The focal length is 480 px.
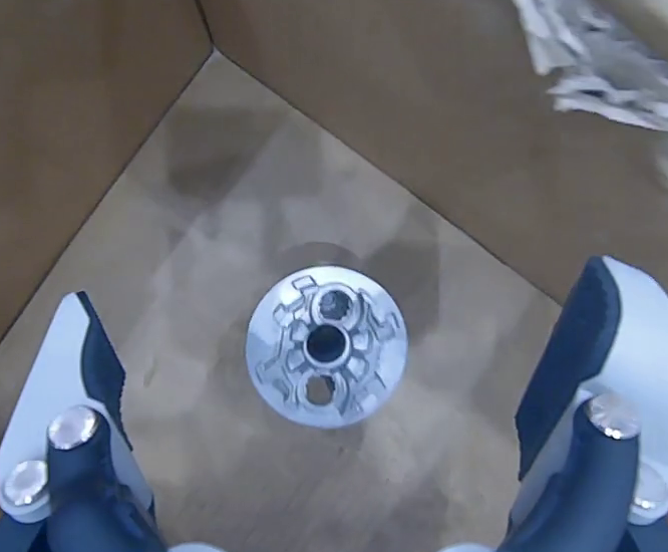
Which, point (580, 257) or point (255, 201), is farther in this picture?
point (255, 201)

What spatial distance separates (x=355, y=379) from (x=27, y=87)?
14.1 cm

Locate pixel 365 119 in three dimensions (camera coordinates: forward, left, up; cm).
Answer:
(18.6, -1.2, 5.8)

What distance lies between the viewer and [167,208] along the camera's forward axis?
22.9cm

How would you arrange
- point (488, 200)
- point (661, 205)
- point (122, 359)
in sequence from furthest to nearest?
point (122, 359) > point (488, 200) > point (661, 205)

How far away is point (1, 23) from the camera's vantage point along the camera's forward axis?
0.363 feet

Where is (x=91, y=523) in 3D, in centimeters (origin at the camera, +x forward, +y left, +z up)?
(7.1, 3.4, -3.5)

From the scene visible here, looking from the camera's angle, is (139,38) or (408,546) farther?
(408,546)

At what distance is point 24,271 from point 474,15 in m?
0.20

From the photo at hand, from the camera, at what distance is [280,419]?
23.1cm

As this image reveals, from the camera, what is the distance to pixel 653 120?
0.08 m

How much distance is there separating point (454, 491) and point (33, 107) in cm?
23.5

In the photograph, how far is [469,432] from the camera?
0.782 ft

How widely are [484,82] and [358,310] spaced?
0.09 meters

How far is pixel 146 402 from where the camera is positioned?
0.23 m

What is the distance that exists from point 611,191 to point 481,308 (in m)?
0.12

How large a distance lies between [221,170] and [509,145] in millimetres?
141

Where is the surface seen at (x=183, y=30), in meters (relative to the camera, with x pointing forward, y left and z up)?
(0.190, 0.062, 0.097)

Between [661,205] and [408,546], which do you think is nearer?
[661,205]

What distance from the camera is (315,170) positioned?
23.0cm

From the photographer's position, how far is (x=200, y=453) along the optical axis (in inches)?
9.01

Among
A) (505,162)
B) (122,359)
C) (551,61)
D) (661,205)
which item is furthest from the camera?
(122,359)

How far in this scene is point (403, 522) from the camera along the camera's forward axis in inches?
9.33
